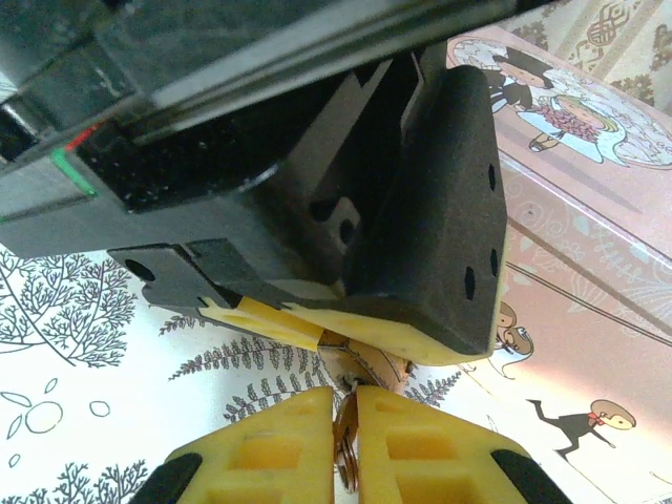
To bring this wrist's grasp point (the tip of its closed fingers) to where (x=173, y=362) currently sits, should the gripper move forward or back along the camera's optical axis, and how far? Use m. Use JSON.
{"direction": "forward", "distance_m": 0.044}

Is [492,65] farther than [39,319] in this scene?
Yes

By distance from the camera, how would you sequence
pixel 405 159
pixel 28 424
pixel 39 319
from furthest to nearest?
pixel 39 319 > pixel 28 424 > pixel 405 159

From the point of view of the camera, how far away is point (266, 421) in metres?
0.074

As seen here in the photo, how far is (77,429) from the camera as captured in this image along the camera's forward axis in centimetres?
11.5

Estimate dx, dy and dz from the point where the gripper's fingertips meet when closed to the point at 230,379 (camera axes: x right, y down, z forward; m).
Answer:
(-0.038, 0.008, 0.046)

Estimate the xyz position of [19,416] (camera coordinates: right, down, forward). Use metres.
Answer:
(-0.090, 0.046, 0.114)

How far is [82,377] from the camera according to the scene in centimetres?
12.5

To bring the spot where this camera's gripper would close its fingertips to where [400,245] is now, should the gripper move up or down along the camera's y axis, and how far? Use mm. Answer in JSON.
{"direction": "up", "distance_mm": 36}

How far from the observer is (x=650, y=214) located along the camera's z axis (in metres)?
0.122

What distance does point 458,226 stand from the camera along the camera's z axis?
62 millimetres

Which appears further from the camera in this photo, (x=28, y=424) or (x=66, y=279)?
(x=66, y=279)

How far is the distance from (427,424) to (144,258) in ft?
0.183

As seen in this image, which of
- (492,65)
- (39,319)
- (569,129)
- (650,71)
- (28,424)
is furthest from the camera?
(650,71)

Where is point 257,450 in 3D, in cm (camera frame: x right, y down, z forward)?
(-1.4, 3.5, 7.2)

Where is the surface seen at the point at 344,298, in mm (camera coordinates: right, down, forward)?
(1, 6, 51)

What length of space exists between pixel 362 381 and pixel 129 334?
91 mm

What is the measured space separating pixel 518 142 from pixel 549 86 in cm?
8.8

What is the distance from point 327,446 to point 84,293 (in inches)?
4.74

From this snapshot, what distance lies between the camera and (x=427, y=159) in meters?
0.064

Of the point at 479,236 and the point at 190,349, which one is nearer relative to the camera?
the point at 479,236

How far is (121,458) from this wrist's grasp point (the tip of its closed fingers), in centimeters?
6.9

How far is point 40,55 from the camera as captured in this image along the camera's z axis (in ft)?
0.135

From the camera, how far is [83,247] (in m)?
0.062

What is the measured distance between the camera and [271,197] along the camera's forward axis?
0.038m

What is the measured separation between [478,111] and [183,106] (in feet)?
0.178

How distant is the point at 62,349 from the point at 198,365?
0.139 feet
